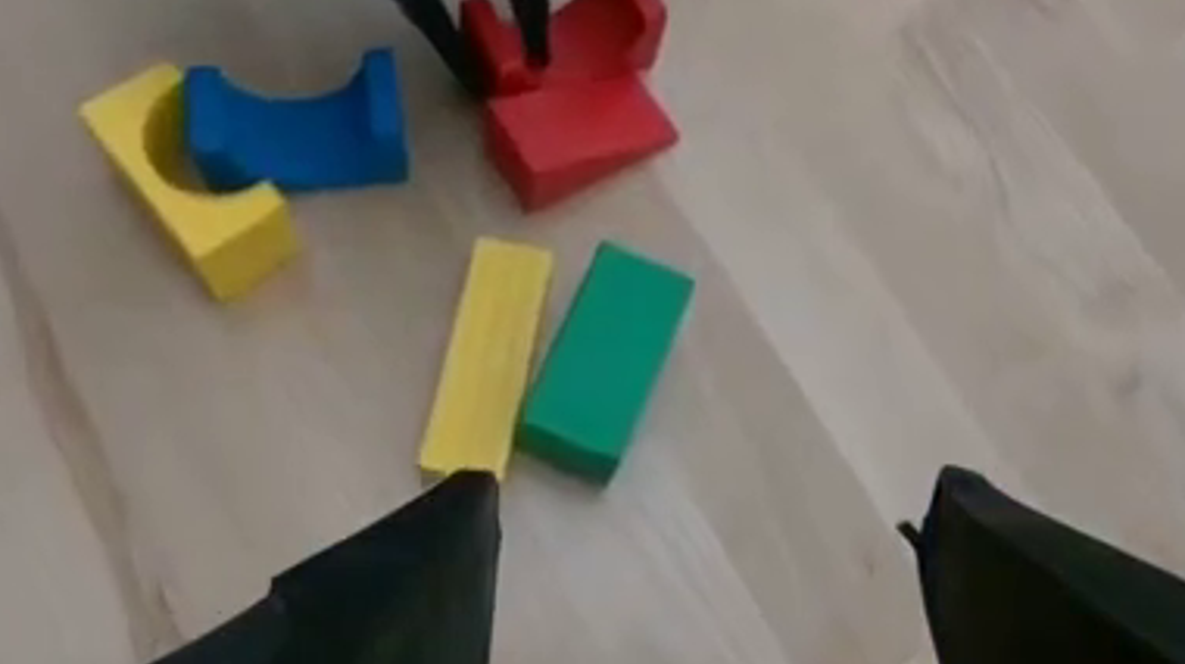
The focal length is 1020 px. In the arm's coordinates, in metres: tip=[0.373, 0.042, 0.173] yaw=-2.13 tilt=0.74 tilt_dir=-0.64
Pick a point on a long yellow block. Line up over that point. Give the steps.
Long yellow block: pixel (481, 350)
Where the gripper would land: (620, 641)
Error right in the picture ≈ -0.041 m
Error up in the picture ≈ 0.078 m
Picture right, in the arm's axes = (cos(yaw), sin(yaw)) = (cos(-2.13), sin(-2.13)) = (-0.531, -0.848)
Picture up, in the arm's axes = (-sin(yaw), cos(yaw)) = (0.848, -0.531)
Move = error right * picture right + error up * picture up = -0.041 * (-0.531, -0.848) + 0.078 * (0.848, -0.531) = (0.088, -0.007) m
Target = tip + move = (0.373, 0.042) + (0.088, -0.007) = (0.461, 0.035) m
Distance to move = sqrt(0.088^2 + (-0.007)^2) = 0.088 m
Lined up already (within 0.02 m)? 0.088 >= 0.02, so no
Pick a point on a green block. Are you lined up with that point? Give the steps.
Green block: pixel (606, 353)
Where the gripper would land: (620, 641)
Error right in the picture ≈ -0.006 m
Error up in the picture ≈ 0.074 m
Picture right, in the arm's axes = (cos(yaw), sin(yaw)) = (cos(-2.13), sin(-2.13)) = (-0.531, -0.848)
Picture up, in the arm's axes = (-sin(yaw), cos(yaw)) = (0.848, -0.531)
Move = error right * picture right + error up * picture up = -0.006 * (-0.531, -0.848) + 0.074 * (0.848, -0.531) = (0.066, -0.034) m
Target = tip + move = (0.373, 0.042) + (0.066, -0.034) = (0.439, 0.008) m
Distance to move = sqrt(0.066^2 + (-0.034)^2) = 0.074 m
Lined up (within 0.02 m)? 0.074 >= 0.02, so no
